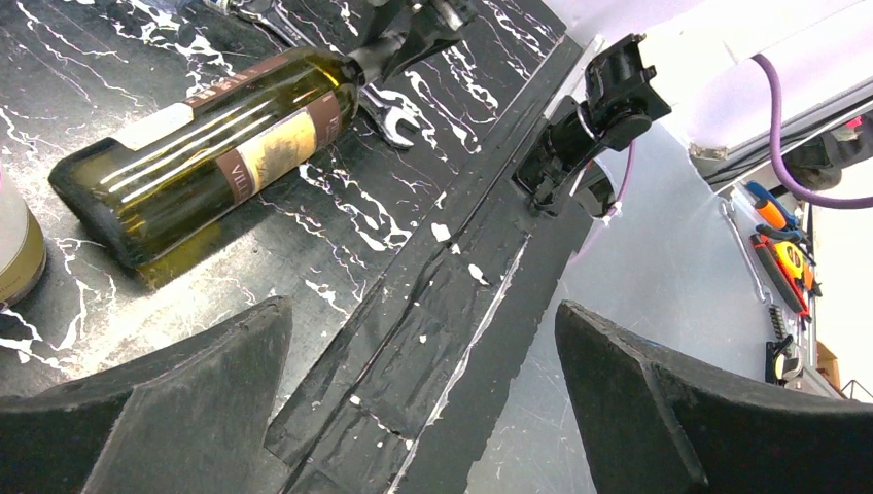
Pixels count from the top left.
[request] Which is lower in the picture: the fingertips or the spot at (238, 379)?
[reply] The spot at (238, 379) is lower in the picture.
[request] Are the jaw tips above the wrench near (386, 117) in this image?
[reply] No.
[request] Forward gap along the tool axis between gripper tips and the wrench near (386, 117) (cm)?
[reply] The wrench near (386, 117): 29.8cm.
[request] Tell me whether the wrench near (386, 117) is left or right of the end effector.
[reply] Left, I think.
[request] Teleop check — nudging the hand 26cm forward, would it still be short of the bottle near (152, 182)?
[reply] No.
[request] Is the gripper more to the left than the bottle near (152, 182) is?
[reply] No.
